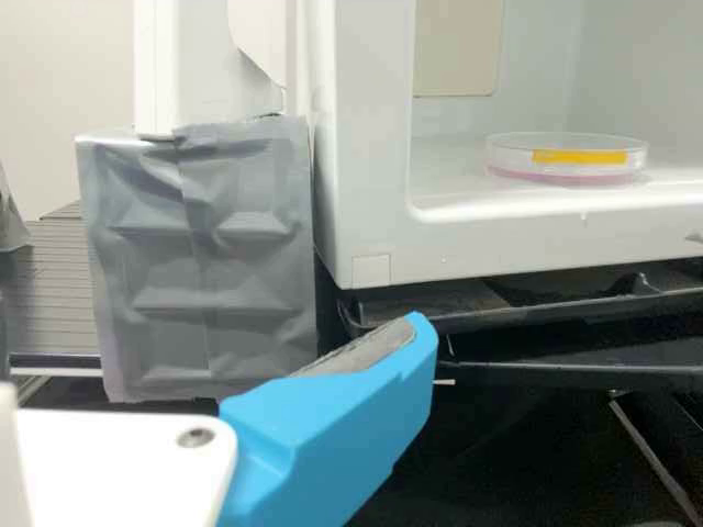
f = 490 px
Seen from the camera, the spot at pixel (681, 371) lies at a depth of 23.8 centimetres.
The spot at pixel (185, 367) lies at roughly 24.8 centimetres from the camera.
Judging by eye, the spot at pixel (600, 77) is 47.1 centimetres from the camera.
Seen from the camera, the spot at pixel (516, 260) lies at a depth of 25.5 centimetres.
The camera is separated from the spot at pixel (124, 395) by 25.4 centimetres.
